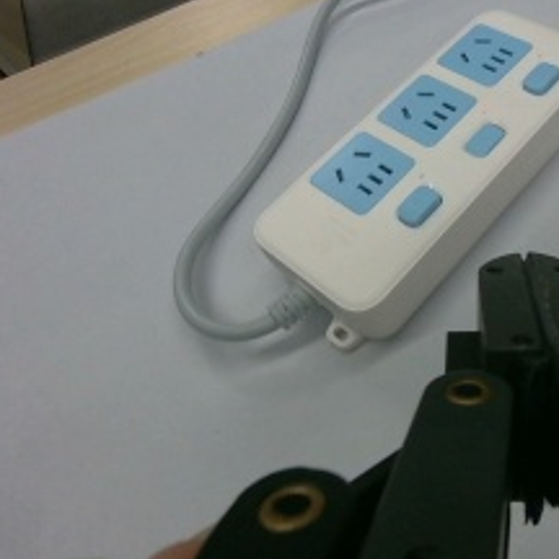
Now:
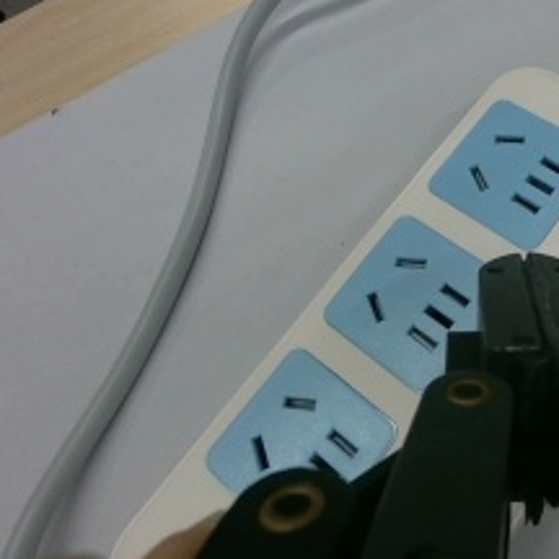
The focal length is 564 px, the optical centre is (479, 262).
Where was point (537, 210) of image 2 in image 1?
[494, 70]
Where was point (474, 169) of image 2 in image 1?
[463, 54]
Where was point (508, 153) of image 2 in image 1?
[481, 47]
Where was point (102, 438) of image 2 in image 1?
[232, 212]
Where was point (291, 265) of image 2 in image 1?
[351, 126]
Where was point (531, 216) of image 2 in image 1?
[491, 73]
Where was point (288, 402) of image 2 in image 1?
[356, 154]
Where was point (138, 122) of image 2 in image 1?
[255, 58]
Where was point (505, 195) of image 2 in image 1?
[478, 64]
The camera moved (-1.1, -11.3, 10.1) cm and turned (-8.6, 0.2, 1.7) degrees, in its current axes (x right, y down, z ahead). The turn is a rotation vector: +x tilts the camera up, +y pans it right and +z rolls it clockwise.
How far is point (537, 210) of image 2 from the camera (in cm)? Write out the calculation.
Match in image 1: (494, 70)
Lens distortion: small
Without the rotation = (494, 70) rotated by (8.6, -0.2, -1.7) degrees = (486, -31)
Disparity in y = -31 - 210 = -241 px
Pixels from centre = -31 - 262 = -293 px
Depth = (focal length * move down - pixels from centre * move ahead) / disparity = (564 * (-11.3) - (-293) * 10.1) / (-241) = (-6373.2 - (-2959.3)) / (-241) = -3413.9 / (-241) = 14.2 cm
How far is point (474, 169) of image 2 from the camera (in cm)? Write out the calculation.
Match in image 1: (463, 54)
Lens distortion: small
Without the rotation = (463, 54) rotated by (8.6, -0.2, -1.7) degrees = (452, -48)
Disparity in y = -48 - 169 = -217 px
Pixels from centre = -48 - 262 = -310 px
Depth = (focal length * move down - pixels from centre * move ahead) / disparity = (564 * (-11.3) - (-310) * 10.1) / (-217) = (-6373.2 - (-3131)) / (-217) = -3242.2 / (-217) = 14.9 cm
